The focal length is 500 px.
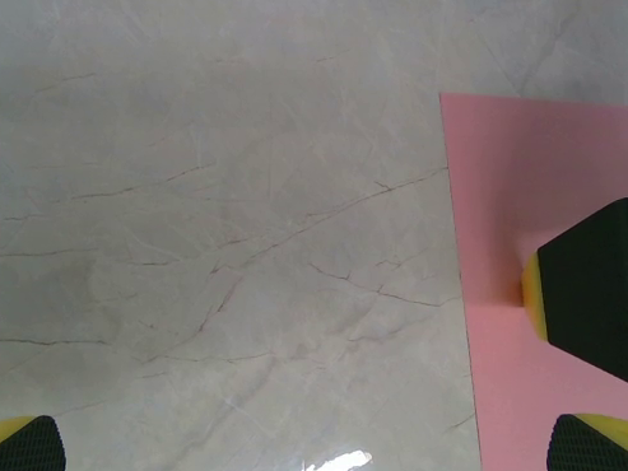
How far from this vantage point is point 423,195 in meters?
0.20

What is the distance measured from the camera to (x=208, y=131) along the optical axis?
161 millimetres

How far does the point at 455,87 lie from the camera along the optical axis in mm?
217

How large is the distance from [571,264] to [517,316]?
50mm

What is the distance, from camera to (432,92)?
0.688 feet

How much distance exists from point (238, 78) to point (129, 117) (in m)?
0.04

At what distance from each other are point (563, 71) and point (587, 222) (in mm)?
114

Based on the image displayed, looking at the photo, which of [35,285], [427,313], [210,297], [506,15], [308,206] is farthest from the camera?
[506,15]

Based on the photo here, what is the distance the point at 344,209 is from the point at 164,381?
0.09m

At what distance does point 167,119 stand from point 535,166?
6.75 inches

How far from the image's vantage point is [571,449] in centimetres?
8.6

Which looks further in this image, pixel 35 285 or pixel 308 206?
pixel 308 206

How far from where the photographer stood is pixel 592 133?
0.862 ft

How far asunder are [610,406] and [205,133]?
9.39 inches

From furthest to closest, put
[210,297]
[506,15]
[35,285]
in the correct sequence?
[506,15] > [210,297] > [35,285]

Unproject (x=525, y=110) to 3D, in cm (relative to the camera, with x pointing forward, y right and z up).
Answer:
(23.8, 9.9, 5.9)

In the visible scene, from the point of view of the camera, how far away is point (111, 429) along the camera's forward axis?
0.455 ft

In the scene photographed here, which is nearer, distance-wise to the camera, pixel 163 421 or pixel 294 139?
pixel 163 421

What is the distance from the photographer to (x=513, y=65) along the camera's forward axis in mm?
237

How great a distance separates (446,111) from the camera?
213 mm

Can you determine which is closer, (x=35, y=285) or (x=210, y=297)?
(x=35, y=285)

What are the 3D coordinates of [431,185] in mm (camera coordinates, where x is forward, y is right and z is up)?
(205, 47, 20)

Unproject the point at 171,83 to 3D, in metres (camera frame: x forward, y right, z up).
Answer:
(0.156, -0.045, 0.048)
